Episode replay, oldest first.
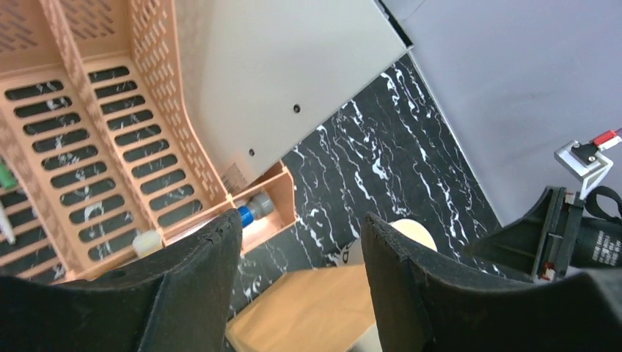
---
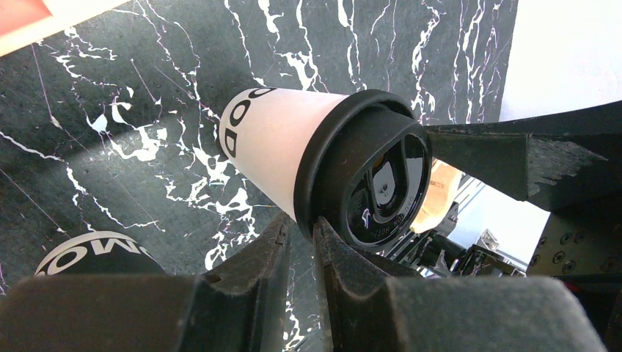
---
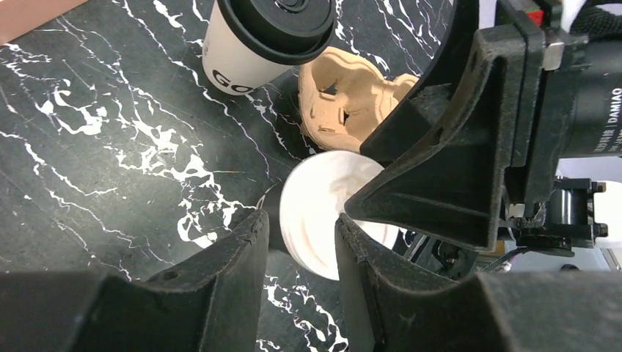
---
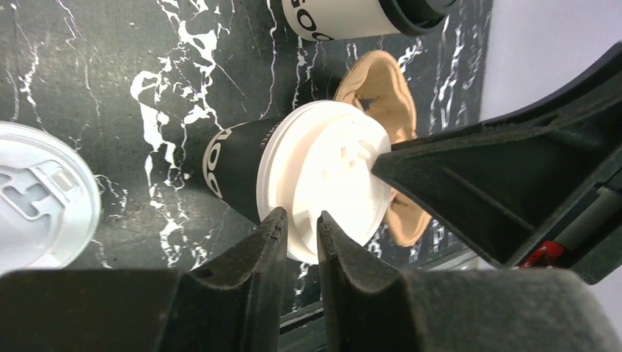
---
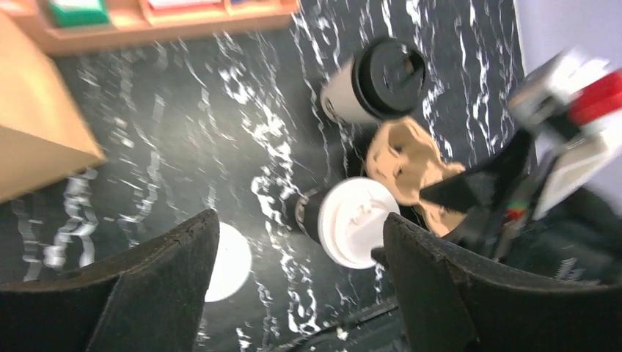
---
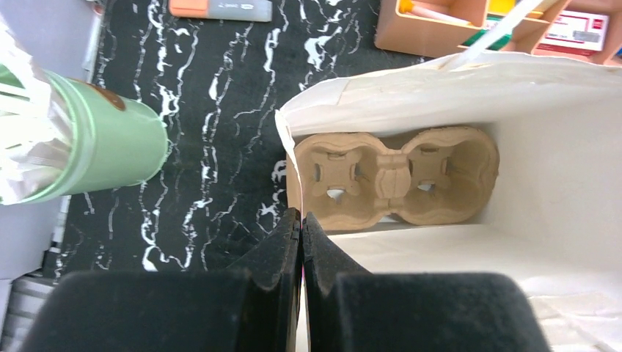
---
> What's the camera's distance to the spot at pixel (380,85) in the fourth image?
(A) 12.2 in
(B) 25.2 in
A
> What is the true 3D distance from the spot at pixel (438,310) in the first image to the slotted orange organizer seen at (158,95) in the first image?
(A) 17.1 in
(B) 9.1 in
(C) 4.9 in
A
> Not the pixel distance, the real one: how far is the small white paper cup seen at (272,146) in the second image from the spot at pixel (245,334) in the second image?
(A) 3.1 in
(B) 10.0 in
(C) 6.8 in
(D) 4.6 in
D
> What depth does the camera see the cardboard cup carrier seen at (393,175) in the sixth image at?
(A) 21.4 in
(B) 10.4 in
B
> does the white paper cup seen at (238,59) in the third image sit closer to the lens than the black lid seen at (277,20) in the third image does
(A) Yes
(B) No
B
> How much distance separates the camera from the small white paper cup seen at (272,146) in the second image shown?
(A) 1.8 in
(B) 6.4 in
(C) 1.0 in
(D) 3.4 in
B
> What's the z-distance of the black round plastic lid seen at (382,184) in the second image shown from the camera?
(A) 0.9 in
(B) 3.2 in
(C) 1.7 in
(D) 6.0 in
D
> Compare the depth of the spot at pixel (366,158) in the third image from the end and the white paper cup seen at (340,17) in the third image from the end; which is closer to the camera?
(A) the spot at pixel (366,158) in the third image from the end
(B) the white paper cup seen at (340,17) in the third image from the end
A
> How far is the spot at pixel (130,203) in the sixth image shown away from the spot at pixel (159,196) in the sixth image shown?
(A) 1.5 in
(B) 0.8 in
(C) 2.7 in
A
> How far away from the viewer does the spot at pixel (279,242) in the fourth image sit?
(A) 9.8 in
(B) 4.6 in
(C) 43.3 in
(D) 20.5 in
B
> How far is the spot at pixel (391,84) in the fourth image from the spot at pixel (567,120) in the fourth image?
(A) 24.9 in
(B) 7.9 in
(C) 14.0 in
B
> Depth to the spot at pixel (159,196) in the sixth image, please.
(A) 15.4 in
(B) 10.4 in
A
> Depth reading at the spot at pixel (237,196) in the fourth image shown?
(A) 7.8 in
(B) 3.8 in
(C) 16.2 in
A
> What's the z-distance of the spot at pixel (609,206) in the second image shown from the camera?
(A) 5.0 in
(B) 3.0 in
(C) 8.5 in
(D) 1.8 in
A
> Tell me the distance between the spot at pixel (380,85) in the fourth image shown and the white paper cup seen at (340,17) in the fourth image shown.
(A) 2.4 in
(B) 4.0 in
B
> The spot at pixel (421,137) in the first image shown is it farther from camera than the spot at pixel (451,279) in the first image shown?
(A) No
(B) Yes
B
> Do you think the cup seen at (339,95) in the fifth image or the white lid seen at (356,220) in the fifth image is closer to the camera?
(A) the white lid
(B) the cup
A
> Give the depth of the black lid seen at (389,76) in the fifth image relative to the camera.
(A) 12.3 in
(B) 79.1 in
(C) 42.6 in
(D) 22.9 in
A
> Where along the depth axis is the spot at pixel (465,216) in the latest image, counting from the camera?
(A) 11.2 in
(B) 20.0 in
A
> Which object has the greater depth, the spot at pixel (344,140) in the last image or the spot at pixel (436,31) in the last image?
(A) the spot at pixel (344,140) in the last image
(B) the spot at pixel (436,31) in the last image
B
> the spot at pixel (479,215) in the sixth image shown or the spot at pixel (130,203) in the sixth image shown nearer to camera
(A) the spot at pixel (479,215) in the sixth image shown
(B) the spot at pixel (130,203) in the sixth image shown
A
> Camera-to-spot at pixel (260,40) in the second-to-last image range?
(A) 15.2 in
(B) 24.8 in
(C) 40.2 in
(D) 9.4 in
A
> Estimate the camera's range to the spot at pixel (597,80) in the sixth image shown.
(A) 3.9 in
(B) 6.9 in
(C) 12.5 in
B
